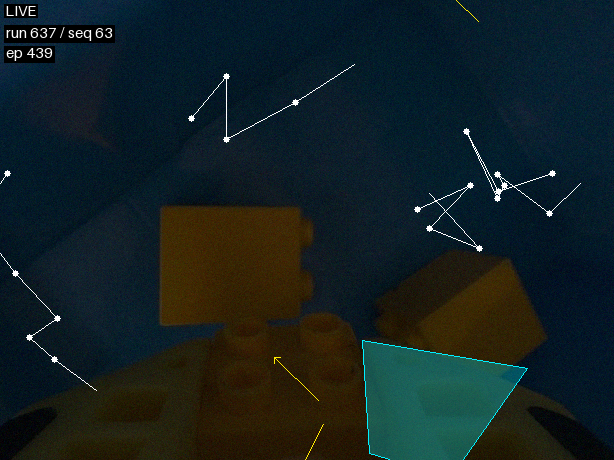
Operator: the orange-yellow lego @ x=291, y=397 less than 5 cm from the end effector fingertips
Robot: yes
